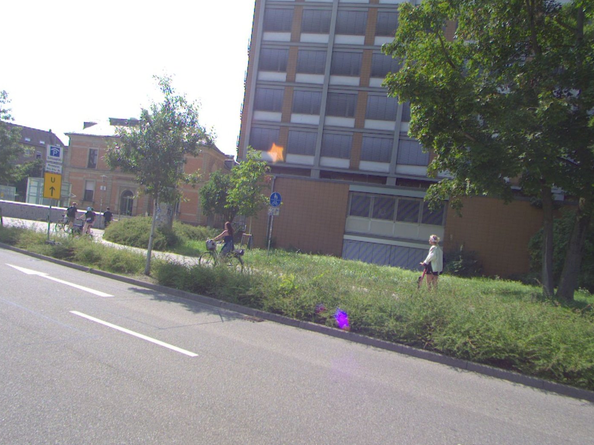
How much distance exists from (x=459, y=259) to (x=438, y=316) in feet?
56.1

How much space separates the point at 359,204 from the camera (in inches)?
1025

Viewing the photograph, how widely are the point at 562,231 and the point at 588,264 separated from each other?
2.67 m

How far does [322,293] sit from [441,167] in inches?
313

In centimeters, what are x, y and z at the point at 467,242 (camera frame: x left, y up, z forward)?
(-978, -110, 2431)

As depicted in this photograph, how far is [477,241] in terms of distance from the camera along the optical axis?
24.2 metres

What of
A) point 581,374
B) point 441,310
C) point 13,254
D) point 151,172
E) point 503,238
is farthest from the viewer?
point 503,238

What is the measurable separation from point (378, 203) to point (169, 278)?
2012 cm

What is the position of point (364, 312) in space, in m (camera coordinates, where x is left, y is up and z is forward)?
(-1.21, -1.55, 7.49)

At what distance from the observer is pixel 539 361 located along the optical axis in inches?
232

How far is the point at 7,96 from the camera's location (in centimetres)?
1900

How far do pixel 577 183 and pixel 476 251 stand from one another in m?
12.5

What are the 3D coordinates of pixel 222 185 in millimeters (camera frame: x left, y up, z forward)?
(6107, 2882, 34566)

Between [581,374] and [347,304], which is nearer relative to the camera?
[581,374]

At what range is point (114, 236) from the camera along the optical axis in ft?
71.6

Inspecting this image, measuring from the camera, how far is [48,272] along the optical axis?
34.7 feet

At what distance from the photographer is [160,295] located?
941cm

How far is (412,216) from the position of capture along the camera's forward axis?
2534cm

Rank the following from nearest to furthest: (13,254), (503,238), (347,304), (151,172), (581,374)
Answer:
(581,374) → (347,304) → (151,172) → (13,254) → (503,238)

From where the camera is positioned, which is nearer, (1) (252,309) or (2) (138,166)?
(1) (252,309)

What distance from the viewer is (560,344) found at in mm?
6150

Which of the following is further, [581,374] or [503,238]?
[503,238]

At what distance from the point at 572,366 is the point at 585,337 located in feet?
2.85
